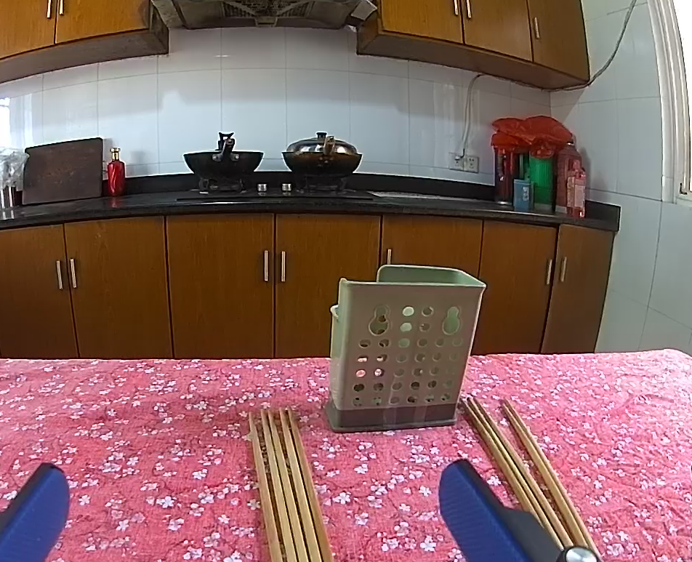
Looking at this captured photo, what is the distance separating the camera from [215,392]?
0.439 m

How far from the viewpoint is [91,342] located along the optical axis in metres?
1.454

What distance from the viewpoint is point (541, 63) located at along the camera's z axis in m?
1.800

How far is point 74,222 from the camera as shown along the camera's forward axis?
1.351m

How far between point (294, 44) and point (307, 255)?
110.5 centimetres

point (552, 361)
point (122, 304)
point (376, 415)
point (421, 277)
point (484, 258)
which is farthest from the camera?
point (484, 258)

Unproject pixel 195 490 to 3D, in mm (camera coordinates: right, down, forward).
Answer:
(-108, 154, 290)

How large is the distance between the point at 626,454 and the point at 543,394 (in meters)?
0.144

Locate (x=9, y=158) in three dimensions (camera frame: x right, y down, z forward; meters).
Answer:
(-1.540, -0.658, 1.624)

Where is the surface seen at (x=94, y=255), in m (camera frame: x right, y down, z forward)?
(-0.872, -0.112, 1.390)

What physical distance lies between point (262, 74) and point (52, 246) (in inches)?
47.74

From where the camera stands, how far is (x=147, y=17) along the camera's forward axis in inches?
56.19

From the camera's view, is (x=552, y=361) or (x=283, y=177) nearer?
(x=552, y=361)

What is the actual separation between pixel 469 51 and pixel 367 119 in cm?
60.4

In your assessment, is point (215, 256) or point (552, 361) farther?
point (215, 256)

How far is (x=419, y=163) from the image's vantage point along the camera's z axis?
2.164 metres

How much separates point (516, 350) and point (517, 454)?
5.269 ft

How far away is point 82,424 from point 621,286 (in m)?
2.121

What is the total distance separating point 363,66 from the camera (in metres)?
2.008

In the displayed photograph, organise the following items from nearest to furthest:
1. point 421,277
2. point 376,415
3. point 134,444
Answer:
point 134,444 < point 376,415 < point 421,277

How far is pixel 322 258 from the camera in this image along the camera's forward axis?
62.08 inches

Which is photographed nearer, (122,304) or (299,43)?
(122,304)

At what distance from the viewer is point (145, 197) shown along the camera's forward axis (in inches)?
63.99
